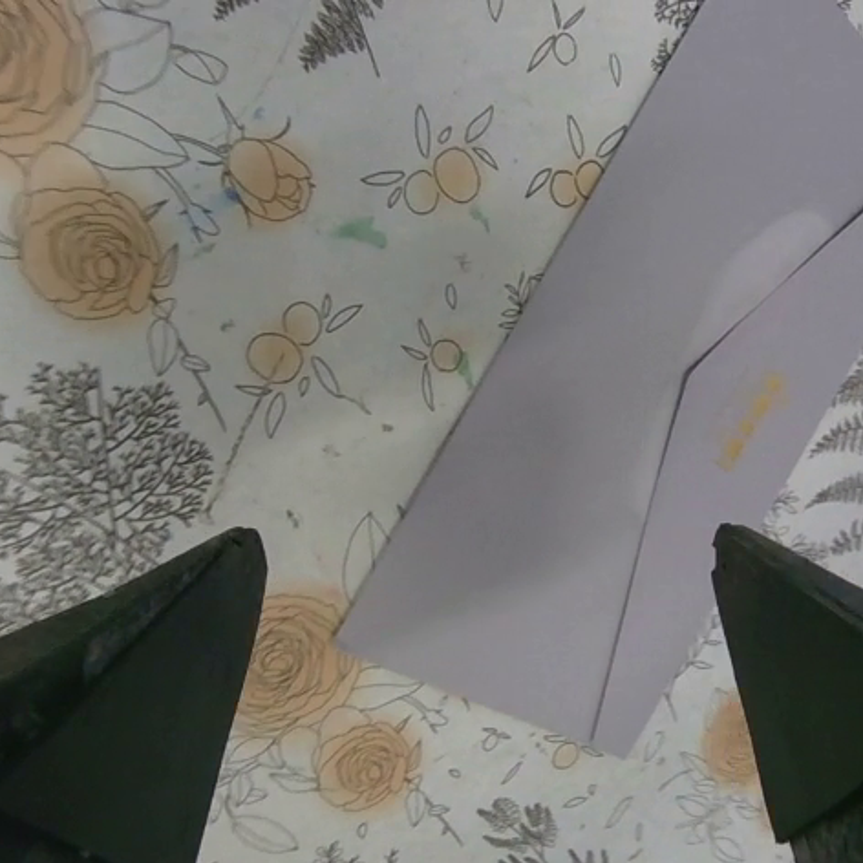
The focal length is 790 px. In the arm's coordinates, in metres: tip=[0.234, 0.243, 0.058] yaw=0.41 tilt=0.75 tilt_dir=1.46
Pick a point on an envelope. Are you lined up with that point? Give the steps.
Envelope: at (532, 602)
Spot straight below the gripper: (393, 471)
Error right in the picture ≈ 0.041 m
Error up in the picture ≈ -0.044 m
Picture right, in the arm's axes = (cos(yaw), sin(yaw)) = (cos(0.41), sin(0.41)) = (0.917, 0.399)
Picture up, in the arm's axes = (-sin(yaw), cos(yaw)) = (-0.399, 0.917)
Move = error right × picture right + error up × picture up = 0.041 × (0.917, 0.399) + (-0.044) × (-0.399, 0.917) = (0.055, -0.024) m
Target = tip + move = (0.234, 0.243) + (0.055, -0.024) = (0.289, 0.219) m
Length of the move = √(0.055² + (-0.024)²) = 0.060 m
Lined up (within 0.02 m)? 0.060 ≥ 0.02, so no
